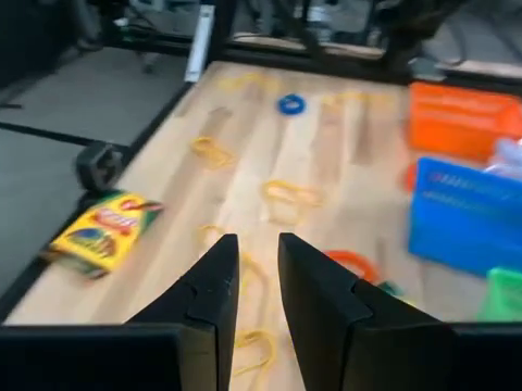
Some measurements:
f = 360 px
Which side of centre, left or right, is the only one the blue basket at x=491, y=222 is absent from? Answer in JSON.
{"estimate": "left"}
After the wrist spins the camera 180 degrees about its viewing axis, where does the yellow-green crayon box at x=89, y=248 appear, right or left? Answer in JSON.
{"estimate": "right"}
